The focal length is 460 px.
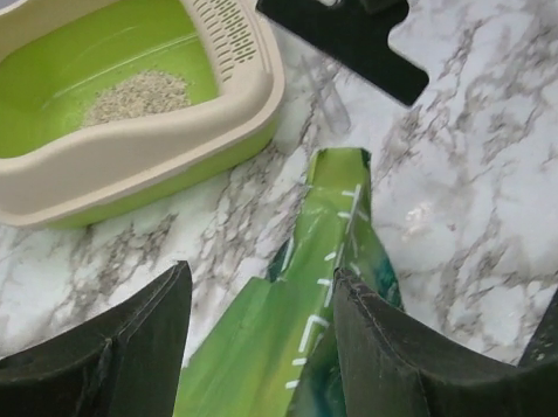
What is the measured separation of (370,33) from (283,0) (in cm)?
4.8

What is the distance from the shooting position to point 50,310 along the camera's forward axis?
51.6 cm

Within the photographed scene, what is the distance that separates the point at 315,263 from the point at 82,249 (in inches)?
14.33

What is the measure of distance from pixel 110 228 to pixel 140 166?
0.124 meters

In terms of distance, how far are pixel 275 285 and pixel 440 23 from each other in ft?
1.431

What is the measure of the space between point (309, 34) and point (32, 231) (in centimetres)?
47.5

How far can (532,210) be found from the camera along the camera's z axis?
0.454 m

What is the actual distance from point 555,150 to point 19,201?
552mm

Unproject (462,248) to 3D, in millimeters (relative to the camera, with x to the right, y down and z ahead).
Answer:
(182, 40, 452)

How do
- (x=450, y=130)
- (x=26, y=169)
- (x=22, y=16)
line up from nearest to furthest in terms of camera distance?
(x=26, y=169) < (x=450, y=130) < (x=22, y=16)

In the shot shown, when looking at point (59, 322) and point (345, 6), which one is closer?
point (345, 6)

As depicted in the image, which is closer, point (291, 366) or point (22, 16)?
point (291, 366)

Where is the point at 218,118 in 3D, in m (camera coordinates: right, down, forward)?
(-0.060, -0.088, 0.453)

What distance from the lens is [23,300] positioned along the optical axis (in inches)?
20.80

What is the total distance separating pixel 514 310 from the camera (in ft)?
1.375

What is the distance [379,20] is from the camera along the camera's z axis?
238 millimetres

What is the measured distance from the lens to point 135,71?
0.636 m

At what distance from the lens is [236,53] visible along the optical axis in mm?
497

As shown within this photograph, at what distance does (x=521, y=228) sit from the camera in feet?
1.473

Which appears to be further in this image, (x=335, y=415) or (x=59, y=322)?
(x=59, y=322)

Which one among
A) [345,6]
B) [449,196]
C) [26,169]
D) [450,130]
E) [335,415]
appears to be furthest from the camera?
[450,130]

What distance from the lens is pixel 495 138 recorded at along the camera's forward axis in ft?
1.619

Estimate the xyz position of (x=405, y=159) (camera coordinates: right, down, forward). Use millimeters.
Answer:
(139, -54, 505)
